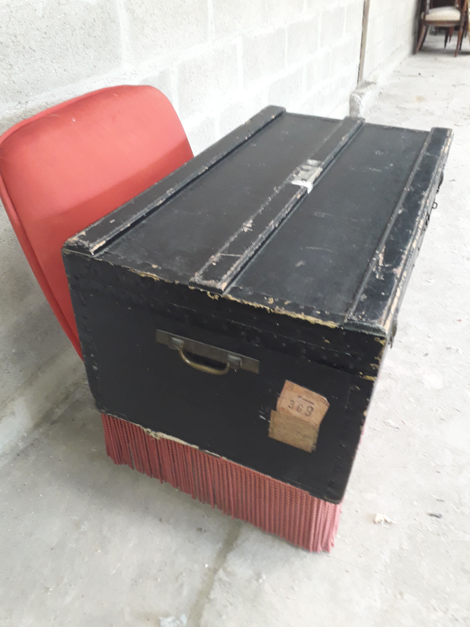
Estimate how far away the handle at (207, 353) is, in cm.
75.3
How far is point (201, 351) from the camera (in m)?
0.741
